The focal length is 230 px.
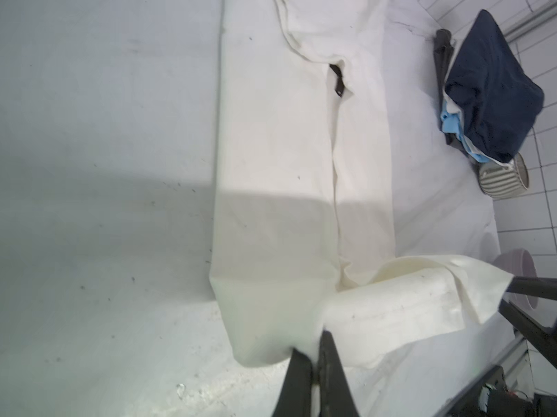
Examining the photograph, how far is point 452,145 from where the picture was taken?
0.414 m

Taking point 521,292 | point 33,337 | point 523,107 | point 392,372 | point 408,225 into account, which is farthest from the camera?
point 523,107

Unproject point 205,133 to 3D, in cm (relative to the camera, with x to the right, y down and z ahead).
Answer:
(-5.7, -5.6, 20.0)

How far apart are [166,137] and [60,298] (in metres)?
0.111

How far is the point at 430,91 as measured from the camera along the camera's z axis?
1.319 feet

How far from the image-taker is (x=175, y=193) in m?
0.185

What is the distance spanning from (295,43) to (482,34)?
1.122ft

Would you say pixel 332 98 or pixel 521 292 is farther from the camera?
pixel 332 98

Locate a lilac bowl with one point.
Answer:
(516, 266)

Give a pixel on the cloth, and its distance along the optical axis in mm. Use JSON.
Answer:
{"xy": [276, 181], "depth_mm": 220}

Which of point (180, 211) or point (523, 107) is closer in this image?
point (180, 211)

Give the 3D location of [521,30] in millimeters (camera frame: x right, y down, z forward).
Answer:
(626, -434, 524)

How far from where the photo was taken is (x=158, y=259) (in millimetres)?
174

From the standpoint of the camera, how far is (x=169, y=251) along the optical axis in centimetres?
17.8

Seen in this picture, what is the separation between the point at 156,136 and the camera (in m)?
0.185

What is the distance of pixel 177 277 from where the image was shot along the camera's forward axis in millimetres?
178

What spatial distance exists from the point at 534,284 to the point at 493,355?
0.361 metres

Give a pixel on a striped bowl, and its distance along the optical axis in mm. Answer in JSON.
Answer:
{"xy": [504, 176], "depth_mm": 424}

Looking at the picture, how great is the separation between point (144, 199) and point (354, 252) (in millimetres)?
195

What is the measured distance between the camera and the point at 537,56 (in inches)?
19.63
